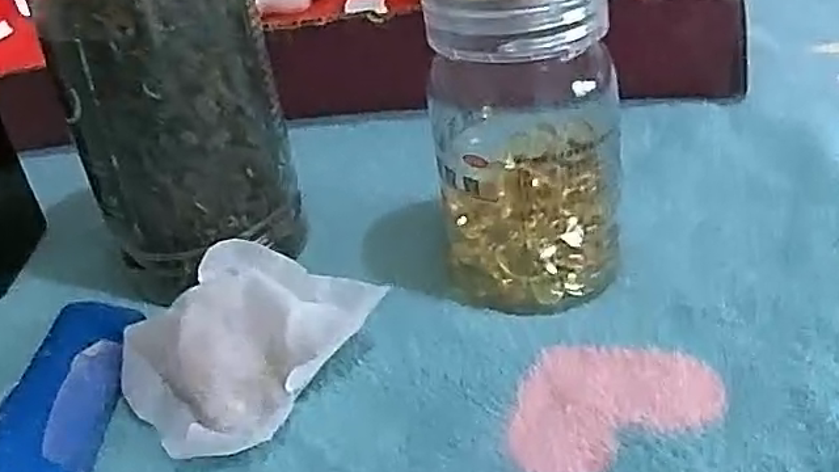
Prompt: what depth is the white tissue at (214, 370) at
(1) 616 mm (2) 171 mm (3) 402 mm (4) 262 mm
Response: (2) 171 mm

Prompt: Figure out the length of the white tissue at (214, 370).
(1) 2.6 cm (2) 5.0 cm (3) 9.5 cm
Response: (2) 5.0 cm

